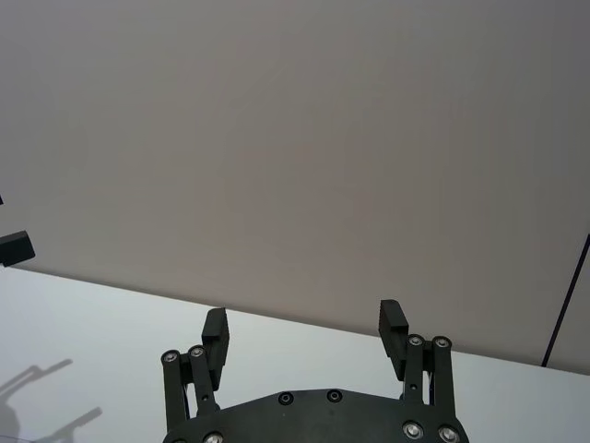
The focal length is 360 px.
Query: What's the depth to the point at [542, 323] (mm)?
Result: 428 millimetres
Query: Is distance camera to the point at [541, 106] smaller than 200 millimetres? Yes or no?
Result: no
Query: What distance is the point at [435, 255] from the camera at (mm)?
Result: 430 millimetres
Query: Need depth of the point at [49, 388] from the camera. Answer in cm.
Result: 35.5 centimetres
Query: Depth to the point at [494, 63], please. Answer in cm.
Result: 33.3 centimetres
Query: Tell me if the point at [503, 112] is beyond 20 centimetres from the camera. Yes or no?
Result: yes
